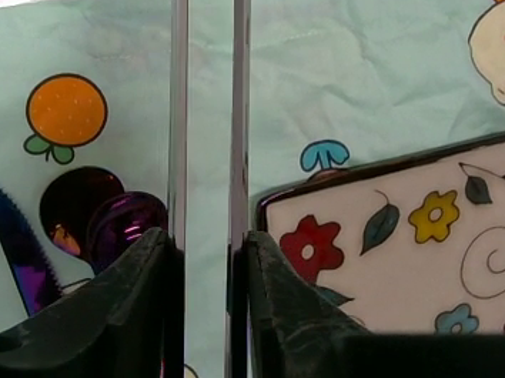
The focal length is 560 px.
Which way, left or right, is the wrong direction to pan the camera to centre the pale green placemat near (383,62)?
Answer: left
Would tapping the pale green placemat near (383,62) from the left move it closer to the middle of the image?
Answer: no
